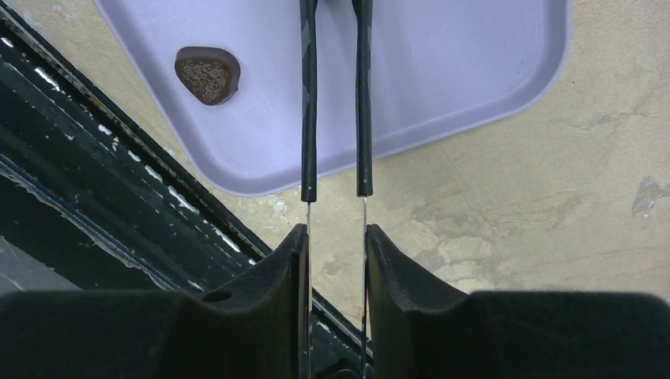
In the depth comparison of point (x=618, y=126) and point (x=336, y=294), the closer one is point (x=618, y=126).
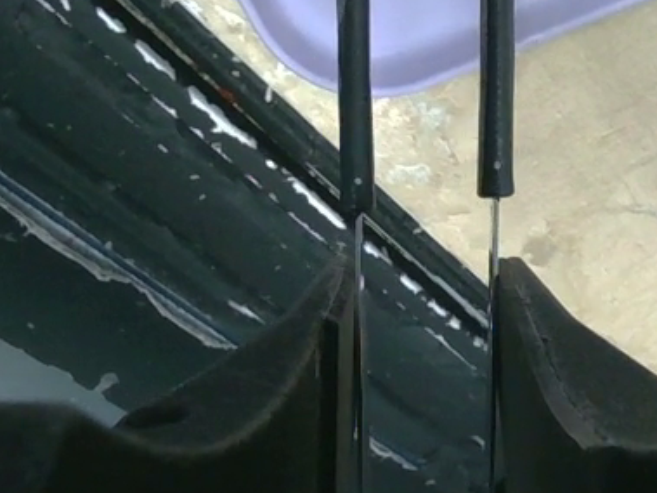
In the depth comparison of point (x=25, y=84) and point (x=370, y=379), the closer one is point (x=25, y=84).
